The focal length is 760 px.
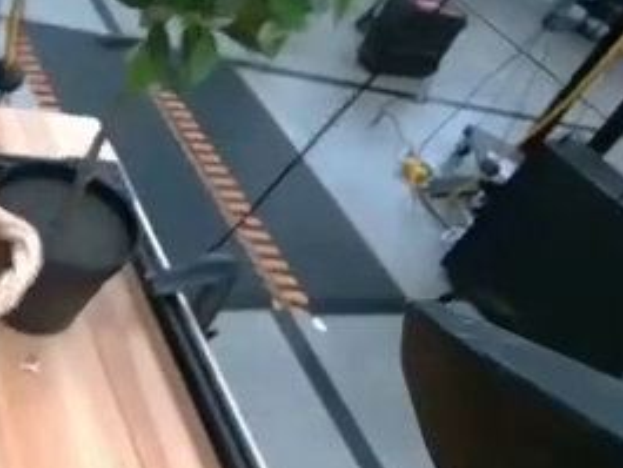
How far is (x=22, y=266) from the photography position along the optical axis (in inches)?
11.76

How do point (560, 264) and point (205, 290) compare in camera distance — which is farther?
point (560, 264)

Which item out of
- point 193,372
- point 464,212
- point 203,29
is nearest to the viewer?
point 203,29

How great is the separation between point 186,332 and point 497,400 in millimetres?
580

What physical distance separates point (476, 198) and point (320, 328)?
1302mm

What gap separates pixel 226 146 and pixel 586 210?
3.790ft

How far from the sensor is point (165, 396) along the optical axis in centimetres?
61.0

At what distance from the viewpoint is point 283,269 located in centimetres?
233.8

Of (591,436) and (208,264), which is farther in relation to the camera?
(208,264)

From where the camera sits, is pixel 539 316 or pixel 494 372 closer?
pixel 494 372

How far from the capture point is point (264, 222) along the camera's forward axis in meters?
2.487

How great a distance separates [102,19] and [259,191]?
3.738ft

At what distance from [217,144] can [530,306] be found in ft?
3.747

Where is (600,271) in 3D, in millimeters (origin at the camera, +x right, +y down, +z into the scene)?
(797, 103, 2418)

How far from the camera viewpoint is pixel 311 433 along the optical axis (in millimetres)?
1855

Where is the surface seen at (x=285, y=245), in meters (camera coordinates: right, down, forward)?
(-0.092, 0.036, 2.439)

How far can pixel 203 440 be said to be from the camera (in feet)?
1.955

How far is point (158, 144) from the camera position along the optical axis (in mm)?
2521

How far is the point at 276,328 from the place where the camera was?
2101 mm

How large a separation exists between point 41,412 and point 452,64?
4176 millimetres

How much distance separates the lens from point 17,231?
30.4cm

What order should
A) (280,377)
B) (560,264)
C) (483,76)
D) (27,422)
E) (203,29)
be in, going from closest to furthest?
(203,29)
(27,422)
(280,377)
(560,264)
(483,76)

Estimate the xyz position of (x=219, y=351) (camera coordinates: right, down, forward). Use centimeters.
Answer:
(-23.4, 29.2, 190.6)
